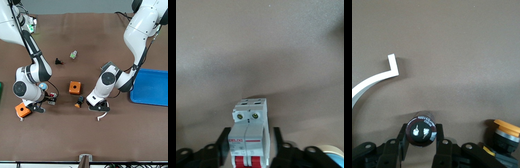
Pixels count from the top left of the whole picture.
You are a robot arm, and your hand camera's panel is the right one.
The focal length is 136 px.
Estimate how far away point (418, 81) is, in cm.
17.8
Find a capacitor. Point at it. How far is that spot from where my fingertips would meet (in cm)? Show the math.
Where the fingertips would meet: at (422, 136), depth: about 16.4 cm
Capacitor: at (421, 130), depth: about 12.6 cm
Forward = object depth - fingertip depth = 12.6 - 16.4 = -3.8 cm
Right of the fingertips: about 0.1 cm
Down from the fingertips: about -2.0 cm
Total distance = sqrt(forward^2 + right^2 + down^2) = sqrt((-3.8)^2 + 0.1^2 + (-2.0)^2) = 4.3 cm
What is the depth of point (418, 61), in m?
0.18
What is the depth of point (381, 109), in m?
0.17
